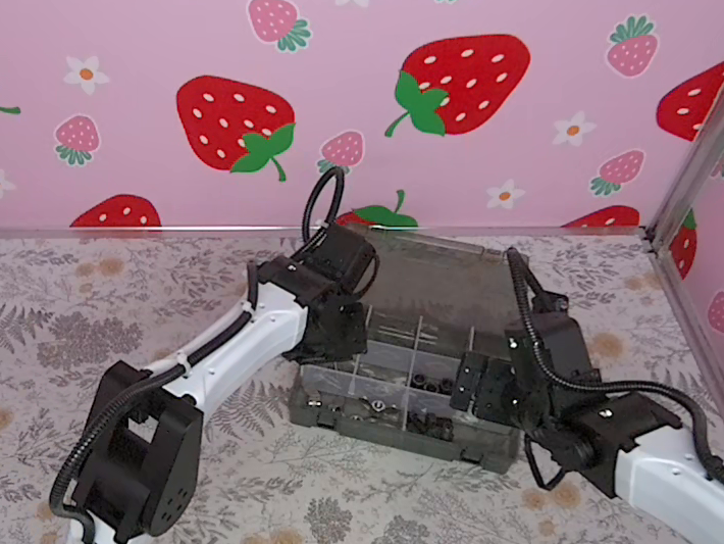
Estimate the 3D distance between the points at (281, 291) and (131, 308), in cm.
46.9
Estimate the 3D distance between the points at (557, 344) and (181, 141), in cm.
68.3
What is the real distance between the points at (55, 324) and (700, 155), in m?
1.012
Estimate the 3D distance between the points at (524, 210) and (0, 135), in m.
0.845
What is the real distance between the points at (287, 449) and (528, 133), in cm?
60.3
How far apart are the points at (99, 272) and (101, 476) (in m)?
0.616
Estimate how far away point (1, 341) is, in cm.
109.9
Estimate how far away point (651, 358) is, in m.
1.082
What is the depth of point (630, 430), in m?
0.600
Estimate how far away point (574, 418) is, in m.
0.620
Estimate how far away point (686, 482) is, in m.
0.542
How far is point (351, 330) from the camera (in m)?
0.909
